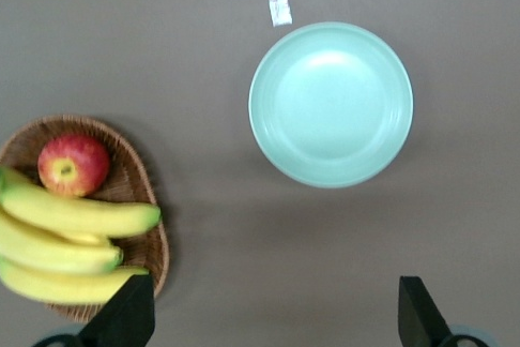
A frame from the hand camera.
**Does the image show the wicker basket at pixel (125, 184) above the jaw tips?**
yes

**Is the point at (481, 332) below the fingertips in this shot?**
yes

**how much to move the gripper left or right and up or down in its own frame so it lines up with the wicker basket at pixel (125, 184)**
left 22.1 centimeters, down 4.4 centimeters

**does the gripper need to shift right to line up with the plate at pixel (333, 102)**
yes

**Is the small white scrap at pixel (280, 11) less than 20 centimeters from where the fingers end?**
no

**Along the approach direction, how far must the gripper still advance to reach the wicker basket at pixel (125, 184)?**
about 36.7 centimeters

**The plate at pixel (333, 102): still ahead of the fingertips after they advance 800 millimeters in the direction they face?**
no

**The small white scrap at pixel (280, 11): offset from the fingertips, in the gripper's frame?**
left 1.9 centimeters, up 17.4 centimeters, forward 36.3 centimeters

